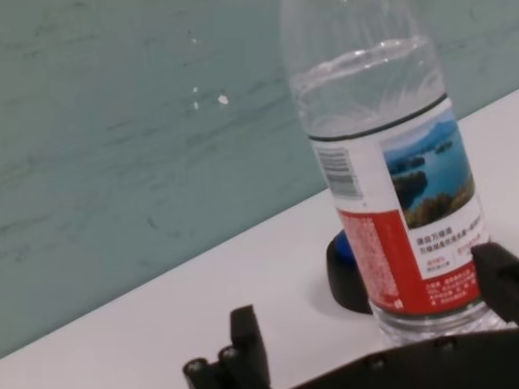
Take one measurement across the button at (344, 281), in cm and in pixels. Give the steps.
True size: about 4.6 cm
Edge pixels: (331, 242), (355, 311)
Size in the image = sqrt((355 - 331)^2 + (311 - 242)^2) = 73 px
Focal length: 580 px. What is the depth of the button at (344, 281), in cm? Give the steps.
Depth = focal length * true size / size in the image = 580 * 4.6 / 73 = 36.5 cm
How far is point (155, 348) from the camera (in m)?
0.406
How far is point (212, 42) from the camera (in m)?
0.518
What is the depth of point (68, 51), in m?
0.474
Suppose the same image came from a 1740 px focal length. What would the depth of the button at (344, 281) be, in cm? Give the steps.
Depth = focal length * true size / size in the image = 1740 * 4.6 / 73 = 109.6 cm
